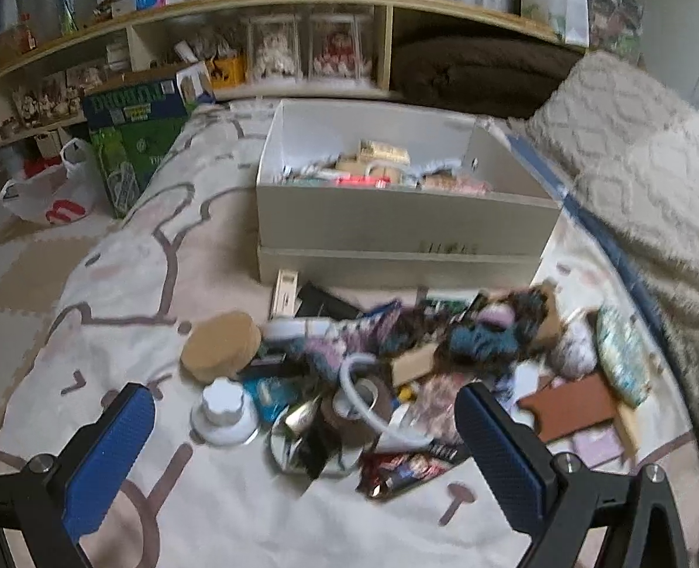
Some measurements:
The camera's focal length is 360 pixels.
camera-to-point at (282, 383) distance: 0.249 meters.
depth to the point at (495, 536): 0.194 meters.
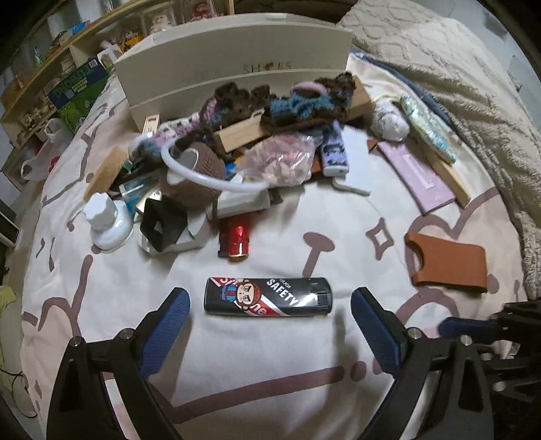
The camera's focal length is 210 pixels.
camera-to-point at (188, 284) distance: 0.136 meters.
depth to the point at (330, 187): 0.173 meters.
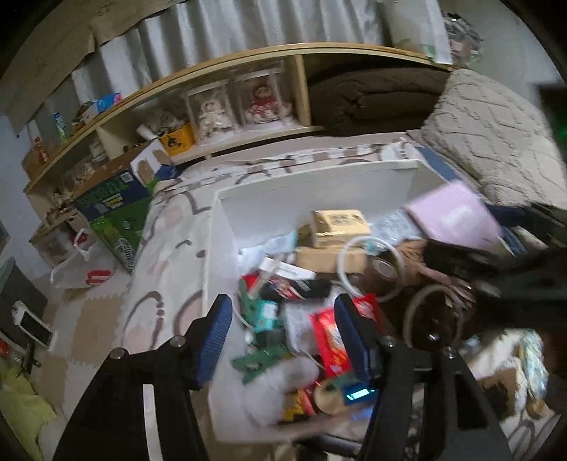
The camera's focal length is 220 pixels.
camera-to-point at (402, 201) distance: 0.316 meters.
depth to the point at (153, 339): 0.238 meters.
